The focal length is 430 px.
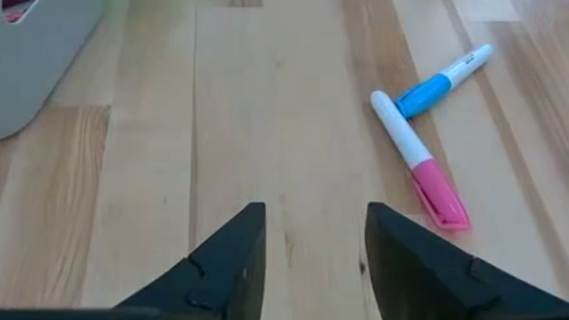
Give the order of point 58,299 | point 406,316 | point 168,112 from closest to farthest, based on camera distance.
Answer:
point 406,316 < point 58,299 < point 168,112

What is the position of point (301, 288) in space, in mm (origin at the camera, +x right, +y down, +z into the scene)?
(7, 55, 188)

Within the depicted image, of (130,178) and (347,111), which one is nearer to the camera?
(130,178)

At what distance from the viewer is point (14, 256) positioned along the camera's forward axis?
186mm

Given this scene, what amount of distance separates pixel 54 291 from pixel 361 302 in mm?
129

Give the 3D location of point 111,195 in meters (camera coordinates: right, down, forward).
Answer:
(-0.082, 0.017, 0.204)

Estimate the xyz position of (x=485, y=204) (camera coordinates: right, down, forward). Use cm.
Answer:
(10.0, 2.2, 21.6)

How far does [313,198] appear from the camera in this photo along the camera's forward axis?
8.31 inches

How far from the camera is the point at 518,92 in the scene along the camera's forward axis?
258 mm

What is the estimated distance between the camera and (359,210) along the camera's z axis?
8.25 inches

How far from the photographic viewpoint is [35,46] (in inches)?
8.15

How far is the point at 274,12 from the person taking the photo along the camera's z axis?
0.280 metres

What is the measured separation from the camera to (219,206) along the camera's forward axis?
20.5cm

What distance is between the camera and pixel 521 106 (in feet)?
0.828

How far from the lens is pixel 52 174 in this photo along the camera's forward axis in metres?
0.208

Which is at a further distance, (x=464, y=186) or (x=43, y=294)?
(x=464, y=186)

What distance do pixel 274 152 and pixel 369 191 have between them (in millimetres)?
51

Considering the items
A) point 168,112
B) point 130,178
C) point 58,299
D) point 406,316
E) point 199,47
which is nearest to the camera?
point 406,316

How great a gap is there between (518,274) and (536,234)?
2.5 cm

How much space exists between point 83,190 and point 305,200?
0.348 ft

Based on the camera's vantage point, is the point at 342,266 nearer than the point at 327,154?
Yes

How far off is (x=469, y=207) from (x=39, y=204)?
20.6 cm

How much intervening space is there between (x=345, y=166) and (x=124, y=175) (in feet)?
0.359
